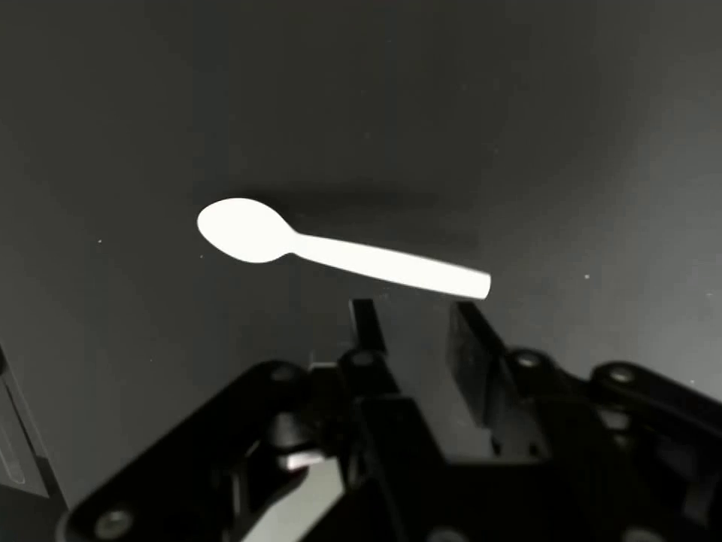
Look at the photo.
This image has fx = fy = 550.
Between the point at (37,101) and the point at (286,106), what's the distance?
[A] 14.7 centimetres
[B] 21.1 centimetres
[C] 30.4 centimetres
[A]
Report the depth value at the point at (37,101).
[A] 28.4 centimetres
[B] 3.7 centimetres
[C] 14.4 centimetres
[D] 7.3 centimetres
[A]
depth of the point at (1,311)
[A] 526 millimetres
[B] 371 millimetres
[B]
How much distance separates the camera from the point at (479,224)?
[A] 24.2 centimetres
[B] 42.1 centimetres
[A]
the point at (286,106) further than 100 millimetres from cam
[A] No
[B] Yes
[B]
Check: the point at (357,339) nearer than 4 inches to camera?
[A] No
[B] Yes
[A]
